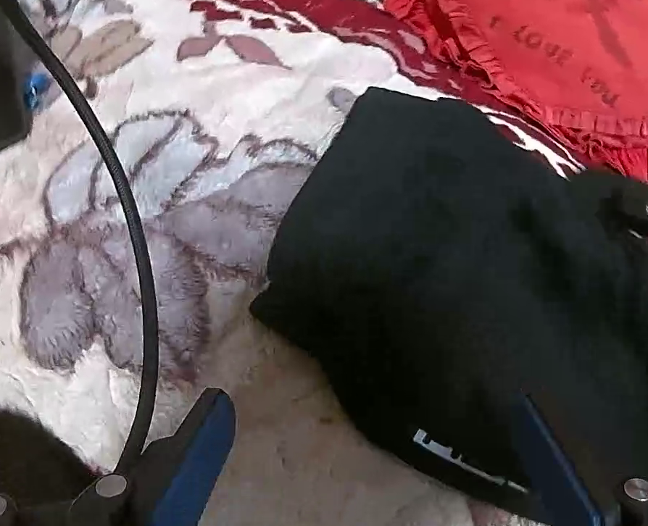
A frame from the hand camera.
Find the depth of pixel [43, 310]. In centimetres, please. Roughly 15.1 cm from the viewpoint.
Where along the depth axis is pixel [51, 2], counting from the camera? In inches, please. Depth: 9.4 in.
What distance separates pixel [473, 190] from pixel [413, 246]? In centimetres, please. Around 4.6 cm.
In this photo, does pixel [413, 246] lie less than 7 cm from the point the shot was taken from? Nope.
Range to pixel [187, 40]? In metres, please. 0.264 m or so.
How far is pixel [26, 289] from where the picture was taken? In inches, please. Close to 6.0 in.
